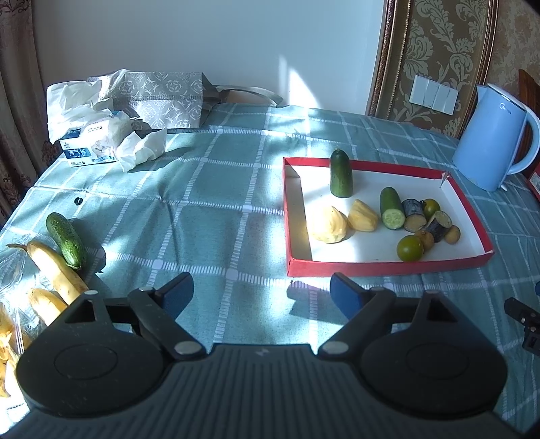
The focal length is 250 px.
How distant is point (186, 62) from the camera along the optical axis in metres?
0.66

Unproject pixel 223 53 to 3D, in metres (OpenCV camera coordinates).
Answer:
(-0.116, -0.481, 0.638)

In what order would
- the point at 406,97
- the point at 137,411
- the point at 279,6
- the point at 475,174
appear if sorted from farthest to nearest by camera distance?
the point at 406,97 → the point at 279,6 → the point at 475,174 → the point at 137,411

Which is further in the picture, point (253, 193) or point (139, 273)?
point (253, 193)

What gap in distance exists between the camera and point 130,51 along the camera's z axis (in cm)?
61.7

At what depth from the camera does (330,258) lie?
0.925ft

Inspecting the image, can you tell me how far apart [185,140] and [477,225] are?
543 mm

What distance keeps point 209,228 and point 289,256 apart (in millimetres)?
113

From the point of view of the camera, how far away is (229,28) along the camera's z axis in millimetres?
578

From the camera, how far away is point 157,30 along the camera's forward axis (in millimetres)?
574

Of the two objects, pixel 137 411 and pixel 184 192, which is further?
pixel 184 192

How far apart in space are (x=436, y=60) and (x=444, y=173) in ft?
1.38

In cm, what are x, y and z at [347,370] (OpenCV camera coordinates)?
(2.1, 3.8, 5.0)

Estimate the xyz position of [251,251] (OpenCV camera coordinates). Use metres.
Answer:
(-0.012, 0.042, 0.286)

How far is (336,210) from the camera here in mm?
300

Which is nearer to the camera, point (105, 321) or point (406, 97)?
point (105, 321)

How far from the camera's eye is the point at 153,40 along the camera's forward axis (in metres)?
0.60

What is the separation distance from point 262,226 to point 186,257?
10.2cm

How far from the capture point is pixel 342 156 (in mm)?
311

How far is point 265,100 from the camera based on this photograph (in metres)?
0.62

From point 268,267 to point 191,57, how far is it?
69.5 cm

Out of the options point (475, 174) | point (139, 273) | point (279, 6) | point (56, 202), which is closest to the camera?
point (139, 273)

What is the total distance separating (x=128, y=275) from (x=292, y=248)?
19.5cm
